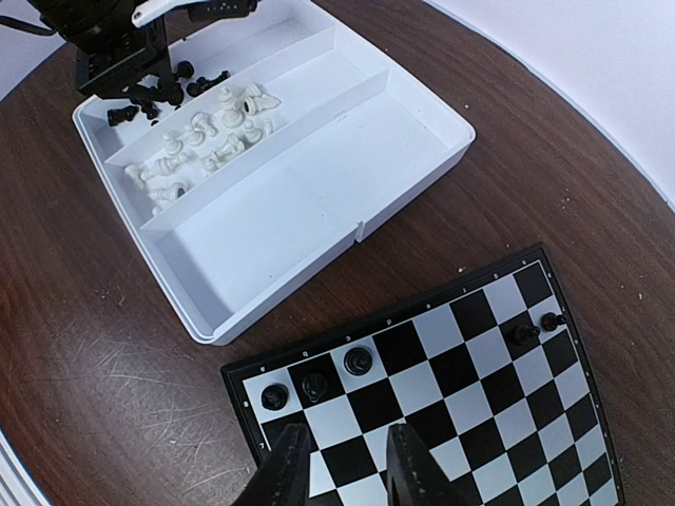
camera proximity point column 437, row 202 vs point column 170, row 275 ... point column 170, row 275
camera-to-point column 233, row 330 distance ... 22.7 cm
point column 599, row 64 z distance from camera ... 32.2 cm
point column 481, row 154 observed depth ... 32.2 cm
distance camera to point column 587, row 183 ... 32.7 cm
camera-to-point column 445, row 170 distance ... 30.1 cm
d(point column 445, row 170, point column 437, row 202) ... 3.0 cm
